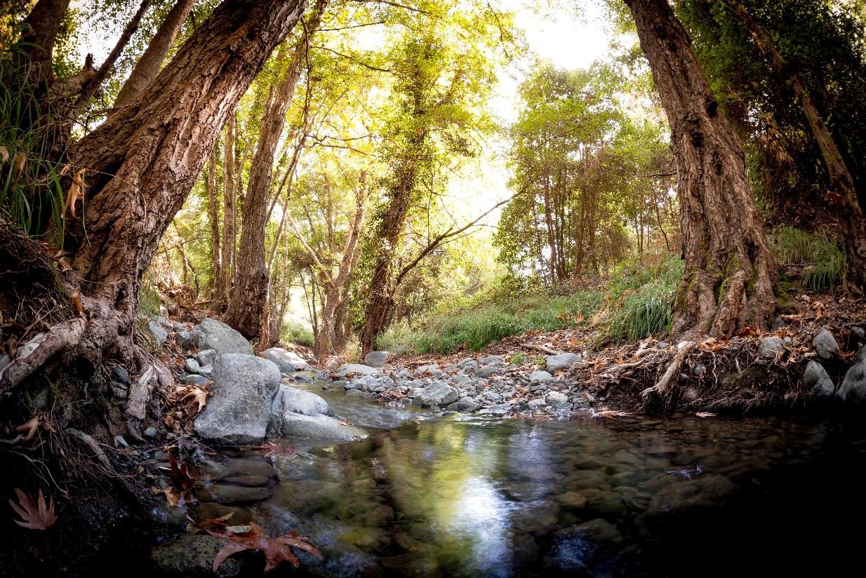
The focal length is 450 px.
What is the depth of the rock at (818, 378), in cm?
371.3
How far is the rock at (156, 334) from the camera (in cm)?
398.2
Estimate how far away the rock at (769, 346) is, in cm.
403.5
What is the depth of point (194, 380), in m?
3.373
